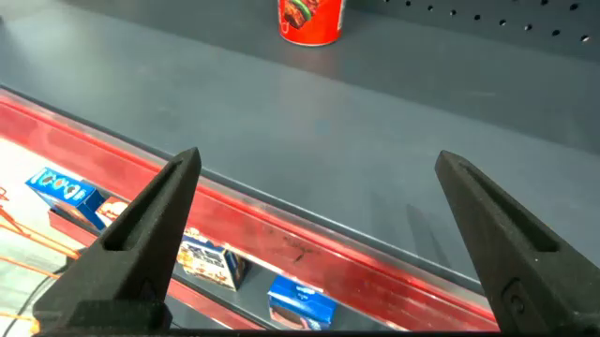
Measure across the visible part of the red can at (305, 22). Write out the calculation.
Physical span ≈ 6.0 cm
Edges: (279, 22), (341, 22)
Span in the image = 341 - 279 = 62 px
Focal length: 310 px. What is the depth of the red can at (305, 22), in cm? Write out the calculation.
Distance = focal length × physical span / span in the image = 310 × 6.0 / 62 = 30.0 cm
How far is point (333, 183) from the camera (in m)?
0.193
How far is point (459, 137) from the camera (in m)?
0.225
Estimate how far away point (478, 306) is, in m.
0.150
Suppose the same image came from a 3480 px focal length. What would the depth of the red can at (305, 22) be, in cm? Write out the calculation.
Distance = focal length × physical span / span in the image = 3480 × 6.0 / 62 = 336.8 cm
